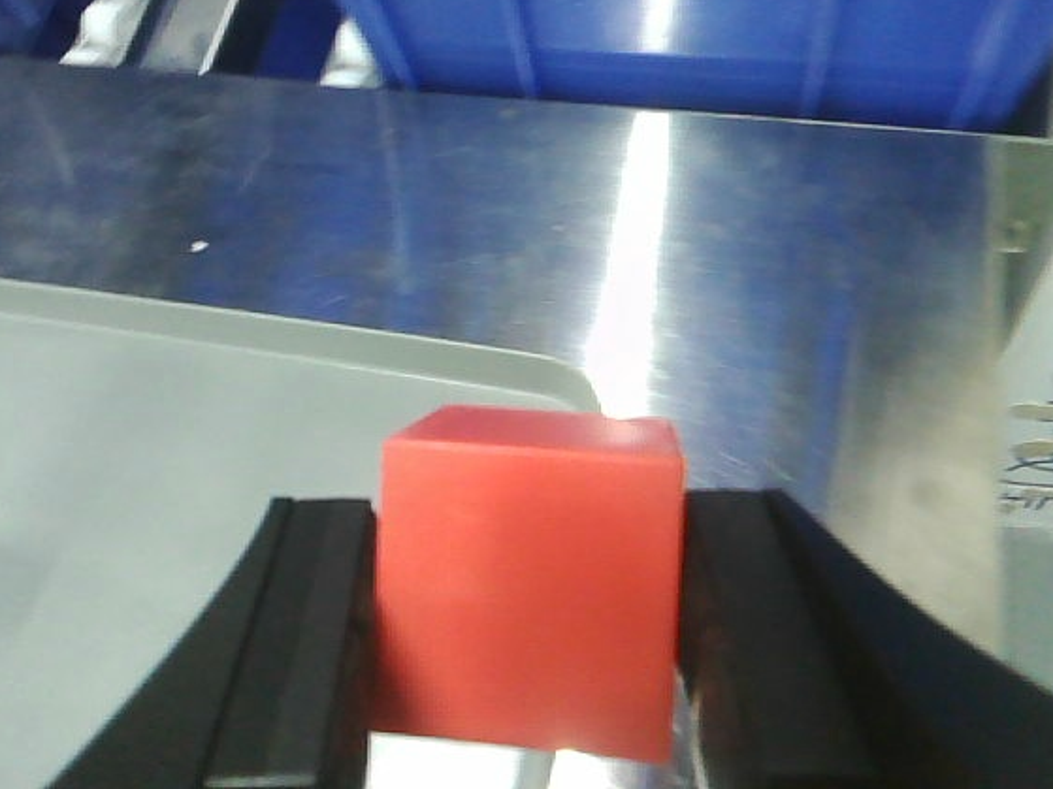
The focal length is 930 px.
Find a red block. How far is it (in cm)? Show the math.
Location: (528, 552)
Endpoints: (518, 745), (536, 412)
Size in the image = sqrt((536 - 518)**2 + (745 - 412)**2) = 333 px
Physical size ~ 3.8 cm
Depth = focal length * physical size / size in the image = 930 * 3.8 / 333 = 10.6 cm
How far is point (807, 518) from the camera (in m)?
0.104
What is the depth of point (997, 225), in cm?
39.0
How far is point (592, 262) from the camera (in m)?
0.402
